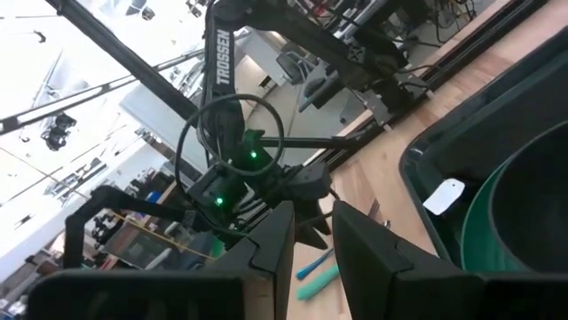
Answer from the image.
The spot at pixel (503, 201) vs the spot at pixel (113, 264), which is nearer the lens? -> The spot at pixel (503, 201)
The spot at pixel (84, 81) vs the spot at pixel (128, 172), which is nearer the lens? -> The spot at pixel (84, 81)
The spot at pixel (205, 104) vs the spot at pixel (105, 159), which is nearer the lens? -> The spot at pixel (205, 104)
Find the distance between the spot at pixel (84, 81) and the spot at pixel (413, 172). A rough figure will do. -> 13ft
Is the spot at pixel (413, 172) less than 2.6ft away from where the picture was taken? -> Yes
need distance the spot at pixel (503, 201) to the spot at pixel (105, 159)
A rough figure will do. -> 15ft
